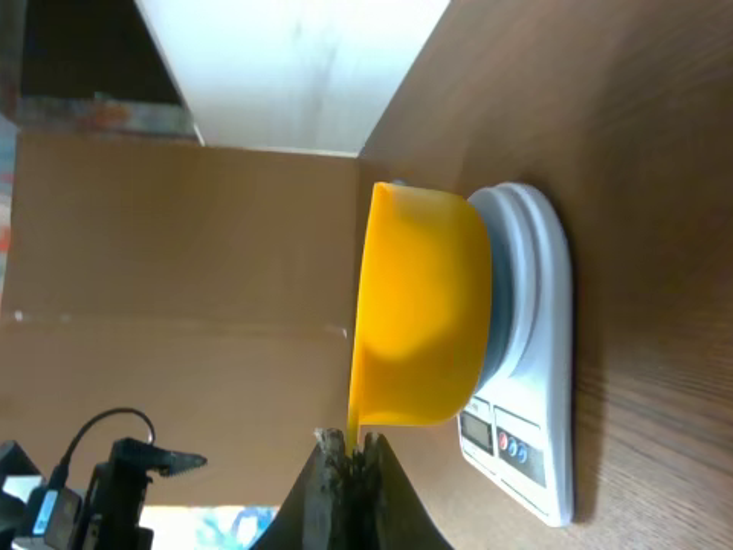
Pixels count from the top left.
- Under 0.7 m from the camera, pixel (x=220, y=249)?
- Nope
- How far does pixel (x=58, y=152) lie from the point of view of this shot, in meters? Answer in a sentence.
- Along the camera's viewing axis, pixel (x=58, y=152) is 1.069 m out.
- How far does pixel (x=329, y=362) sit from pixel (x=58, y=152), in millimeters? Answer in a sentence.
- The 3D distance between pixel (x=58, y=152) and pixel (x=329, y=362) comes to 760 mm.
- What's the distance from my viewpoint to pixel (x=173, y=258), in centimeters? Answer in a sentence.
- Along the camera's viewing axis, pixel (x=173, y=258) is 109.8 cm out.
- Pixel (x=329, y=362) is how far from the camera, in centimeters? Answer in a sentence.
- From the viewpoint of this photo, pixel (x=329, y=362) is 116.1 cm away.
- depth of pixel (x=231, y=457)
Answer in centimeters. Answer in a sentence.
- The distance between the lens and pixel (x=231, y=457) is 110.7 cm.
